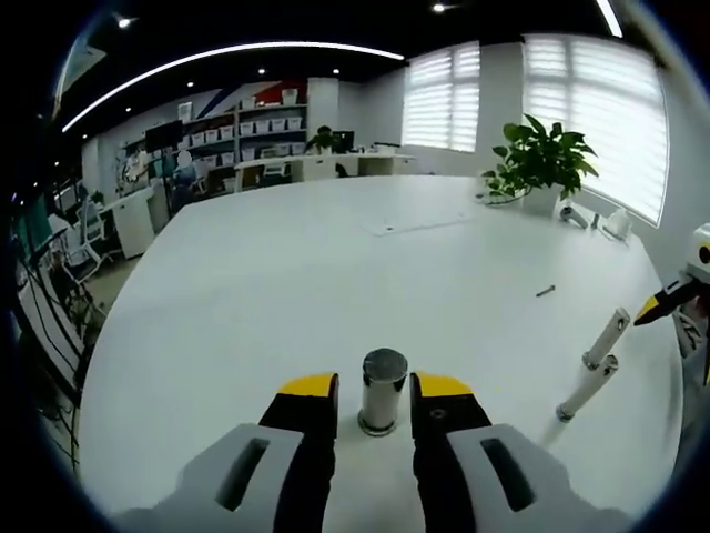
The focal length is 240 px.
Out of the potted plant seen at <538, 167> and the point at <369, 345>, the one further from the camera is the potted plant seen at <538, 167>.
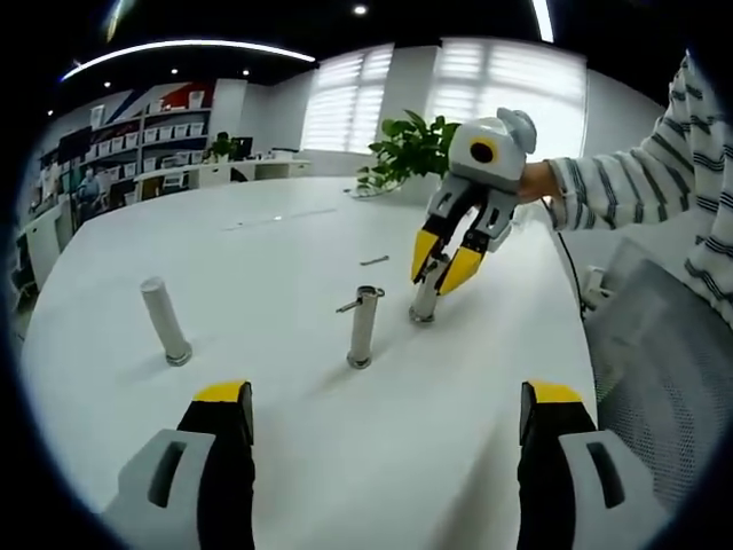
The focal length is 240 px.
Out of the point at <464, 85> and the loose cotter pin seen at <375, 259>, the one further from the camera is the point at <464, 85>.
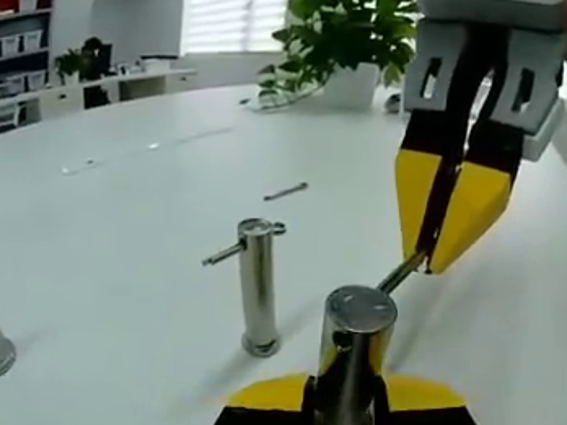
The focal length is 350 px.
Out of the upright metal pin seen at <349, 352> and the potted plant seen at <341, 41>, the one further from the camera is the potted plant.
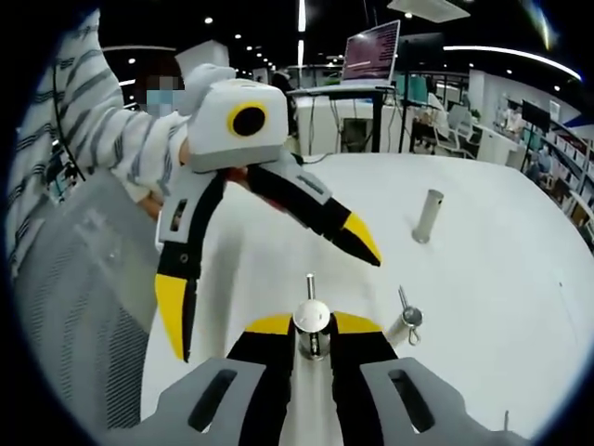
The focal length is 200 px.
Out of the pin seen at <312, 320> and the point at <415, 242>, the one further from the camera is the point at <415, 242>.
